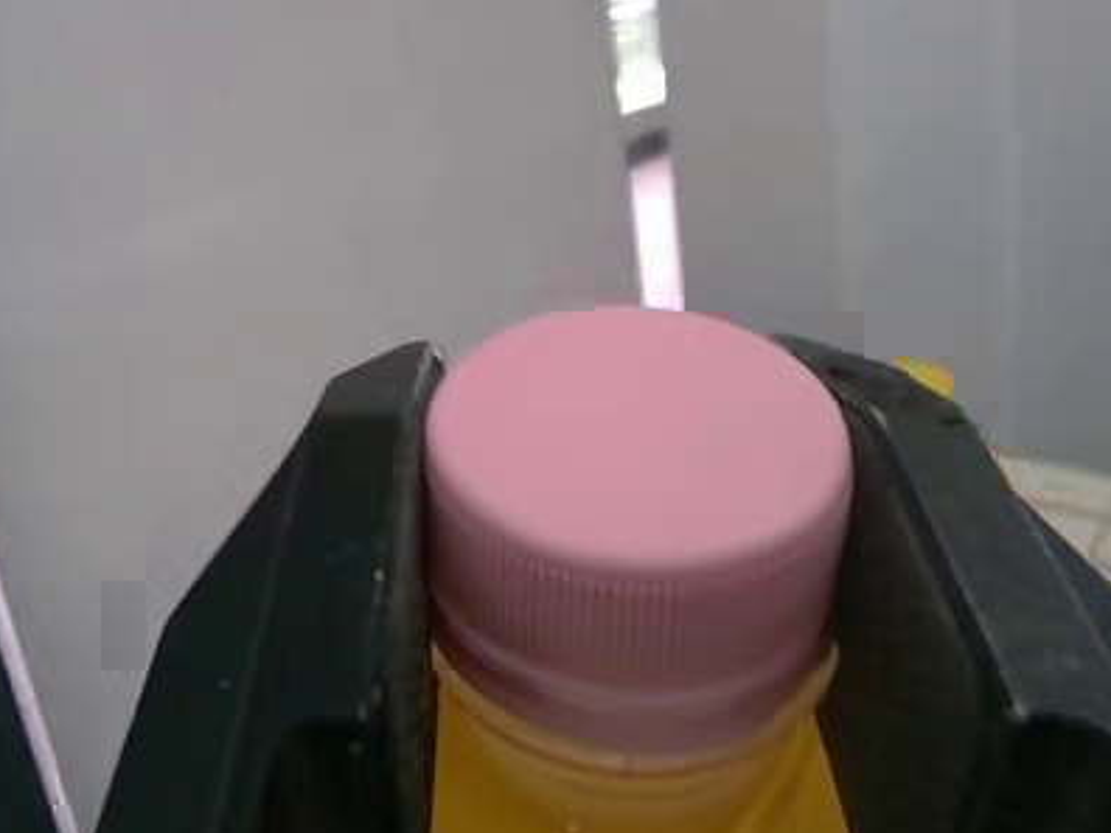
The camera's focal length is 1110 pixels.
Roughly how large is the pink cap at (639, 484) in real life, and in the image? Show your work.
Physical size ≈ 3.4 cm
Edge pixels: (639, 309), (639, 750)
Apparent size = 750 - 309 = 441 px
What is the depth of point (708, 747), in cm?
7.3
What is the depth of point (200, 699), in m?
0.061
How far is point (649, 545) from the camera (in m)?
0.068
